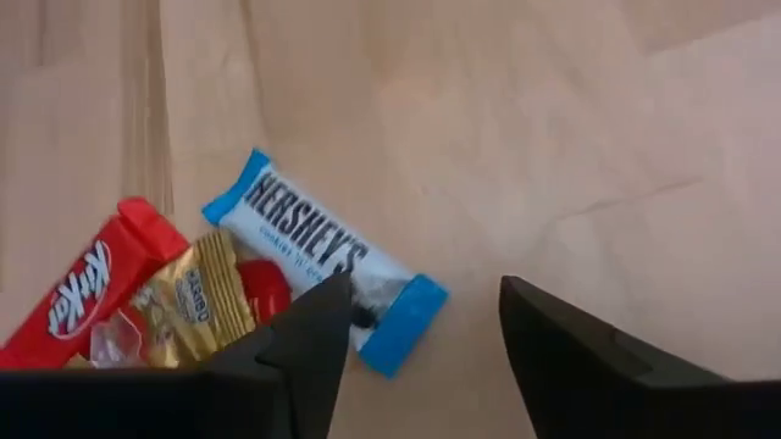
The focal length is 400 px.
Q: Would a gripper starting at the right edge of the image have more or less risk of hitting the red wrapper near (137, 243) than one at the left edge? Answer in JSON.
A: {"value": "less"}
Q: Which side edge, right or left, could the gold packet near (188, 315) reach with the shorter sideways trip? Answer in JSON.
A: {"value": "left"}
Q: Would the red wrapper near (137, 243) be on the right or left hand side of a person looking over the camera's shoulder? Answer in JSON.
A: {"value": "left"}
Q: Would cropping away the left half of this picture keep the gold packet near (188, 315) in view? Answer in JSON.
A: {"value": "no"}
